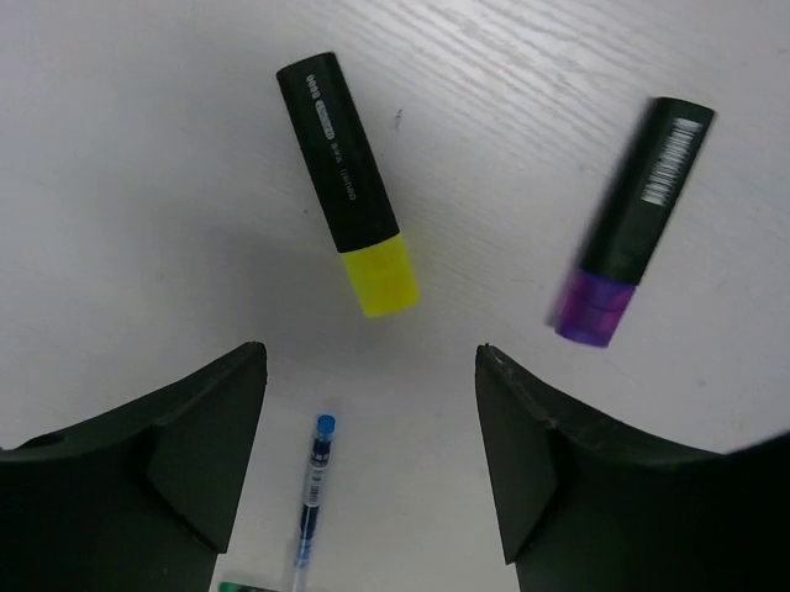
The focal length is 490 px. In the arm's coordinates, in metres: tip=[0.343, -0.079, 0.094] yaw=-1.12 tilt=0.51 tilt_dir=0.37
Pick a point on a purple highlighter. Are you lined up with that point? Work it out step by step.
Purple highlighter: pixel (632, 222)
Spot straight below the gripper: (367, 286)
Gap right in the image ≈ 0.109 m
Gap up in the image ≈ 0.027 m
Image right, in the arm's axes = (cos(yaw), sin(yaw)) = (cos(-1.12), sin(-1.12)) = (0.436, -0.900)
Image up, in the arm's axes = (-sin(yaw), cos(yaw)) = (0.900, 0.436)
Move = gap right × image right + gap up × image up = 0.109 × (0.436, -0.900) + 0.027 × (0.900, 0.436) = (0.072, -0.086) m
Goal = tip + move = (0.343, -0.079) + (0.072, -0.086) = (0.415, -0.165) m
Distance to move = √(0.072² + (-0.086)²) = 0.112 m
Lined up (within 0.02 m)? 0.112 ≥ 0.02, so no
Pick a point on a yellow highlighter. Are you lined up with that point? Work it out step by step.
Yellow highlighter: pixel (352, 204)
Spot straight below the gripper: (367, 286)
Gap right in the image ≈ -0.006 m
Gap up in the image ≈ 0.036 m
Image right, in the arm's axes = (cos(yaw), sin(yaw)) = (cos(-1.12), sin(-1.12)) = (0.436, -0.900)
Image up, in the arm's axes = (-sin(yaw), cos(yaw)) = (0.900, 0.436)
Move = gap right × image right + gap up × image up = -0.006 × (0.436, -0.900) + 0.036 × (0.900, 0.436) = (0.030, 0.021) m
Goal = tip + move = (0.343, -0.079) + (0.030, 0.021) = (0.373, -0.058) m
Distance to move = √(0.030² + 0.021²) = 0.037 m
Lined up (within 0.02 m)? 0.037 ≥ 0.02, so no
